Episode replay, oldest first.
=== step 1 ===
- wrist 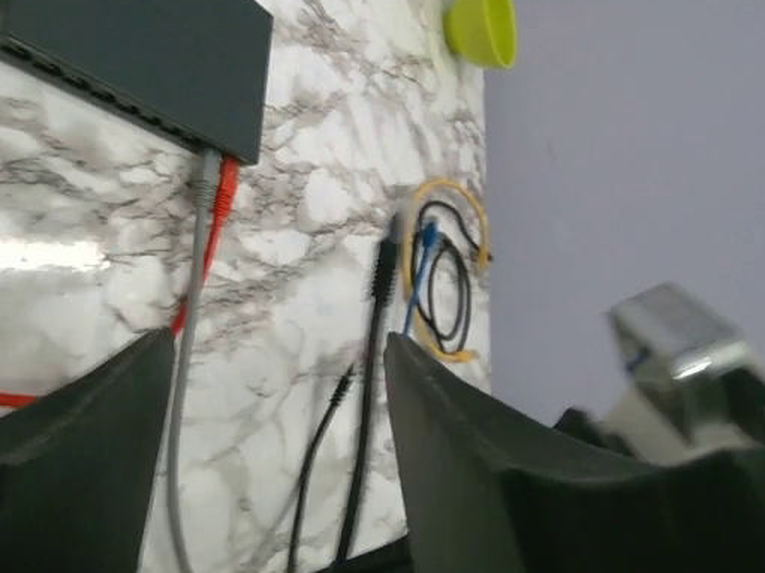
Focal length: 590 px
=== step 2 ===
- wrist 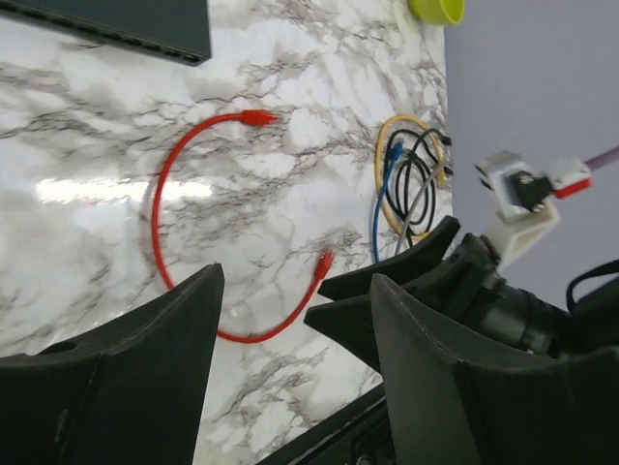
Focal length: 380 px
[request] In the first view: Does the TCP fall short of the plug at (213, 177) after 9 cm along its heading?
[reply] yes
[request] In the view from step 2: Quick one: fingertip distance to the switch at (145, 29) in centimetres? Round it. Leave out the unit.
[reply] 23
